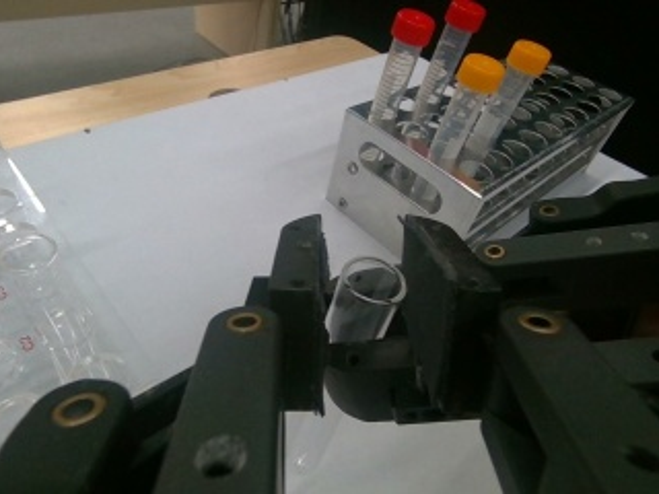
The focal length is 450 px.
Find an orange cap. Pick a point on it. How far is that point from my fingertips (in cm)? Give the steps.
Where the fingertips would meet: pixel (356, 254), depth ≈ 11.2 cm
Orange cap: pixel (478, 75), depth ≈ 21.5 cm
Forward = object depth - fingertip depth = 21.5 - 11.2 = 10.3 cm
Right of the fingertips ≈ 6.8 cm
Down from the fingertips ≈ -8.5 cm
Straight-line distance = sqrt(forward^2 + right^2 + down^2) = sqrt(10.3^2 + 6.8^2 + (-8.5)^2) = 15.0 cm
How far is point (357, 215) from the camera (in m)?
0.309
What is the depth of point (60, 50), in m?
1.865
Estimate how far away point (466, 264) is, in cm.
8.0
